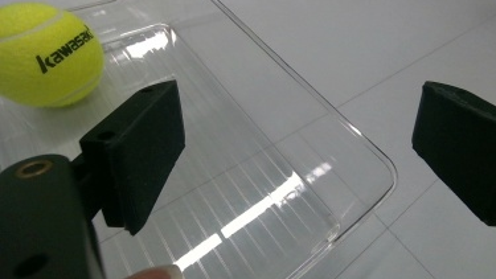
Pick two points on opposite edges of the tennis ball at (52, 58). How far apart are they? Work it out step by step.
True span ≈ 6.1 cm
Edges: (52, 7), (52, 106)
Apparent span = 106 − 7 = 99 px
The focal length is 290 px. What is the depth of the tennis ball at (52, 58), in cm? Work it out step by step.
Distance from the camera = focal length × true span ÷ apparent span = 290 × 6.1 ÷ 99 = 17.9 cm
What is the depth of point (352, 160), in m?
0.21
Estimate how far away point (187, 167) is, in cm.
19.0
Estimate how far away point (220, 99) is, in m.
0.23
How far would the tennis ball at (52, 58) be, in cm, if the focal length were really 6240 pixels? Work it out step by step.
Distance from the camera = focal length × true span ÷ apparent span = 6240 × 6.1 ÷ 99 = 384.5 cm
